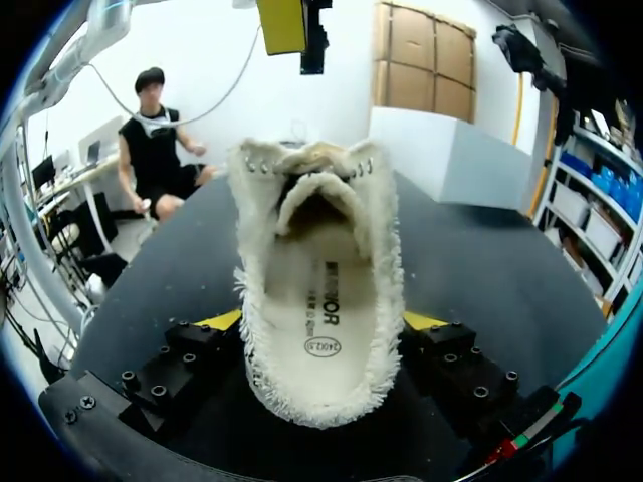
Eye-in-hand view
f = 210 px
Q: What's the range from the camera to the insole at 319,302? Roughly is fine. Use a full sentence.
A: From the viewpoint of this photo, the insole at 319,302 is 11 cm away.
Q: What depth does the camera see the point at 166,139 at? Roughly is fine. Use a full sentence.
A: The distance between the lens and the point at 166,139 is 100 cm.
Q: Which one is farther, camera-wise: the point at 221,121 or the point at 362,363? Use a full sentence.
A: Of the point at 221,121 and the point at 362,363, the one sitting further away is the point at 221,121.
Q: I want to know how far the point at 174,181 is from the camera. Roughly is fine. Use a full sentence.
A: The point at 174,181 is at a depth of 111 cm.
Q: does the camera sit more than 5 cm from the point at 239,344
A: Yes
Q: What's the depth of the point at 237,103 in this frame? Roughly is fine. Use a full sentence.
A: The point at 237,103 has a depth from the camera of 120 cm.
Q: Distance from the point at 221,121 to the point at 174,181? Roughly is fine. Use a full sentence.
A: Taking depth into account, the point at 174,181 and the point at 221,121 are 56 cm apart.
